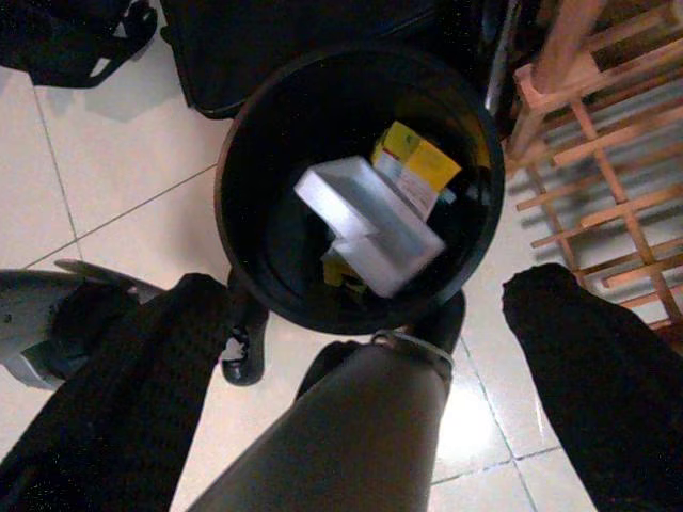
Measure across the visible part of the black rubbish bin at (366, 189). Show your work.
Physical size ≈ 24.7 cm
Edge pixels: (216, 189), (503, 189)
Size in pixels = 503 - 216 = 287 px
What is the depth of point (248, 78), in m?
0.413
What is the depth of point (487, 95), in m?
0.358
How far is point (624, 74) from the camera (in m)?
0.284
